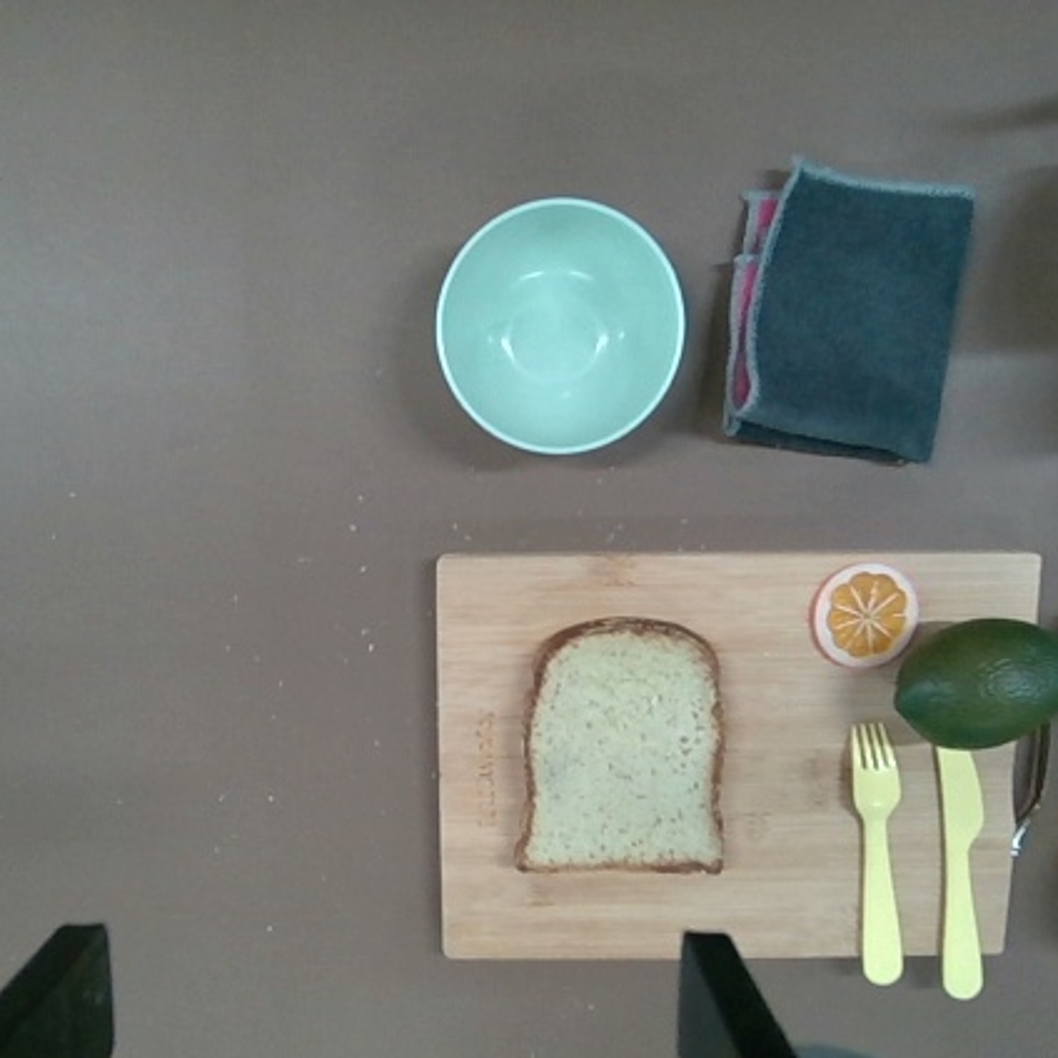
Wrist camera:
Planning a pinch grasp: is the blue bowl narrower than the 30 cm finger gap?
Yes.
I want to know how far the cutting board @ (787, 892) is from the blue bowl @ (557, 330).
34 cm.
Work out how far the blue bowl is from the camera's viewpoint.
51 cm.
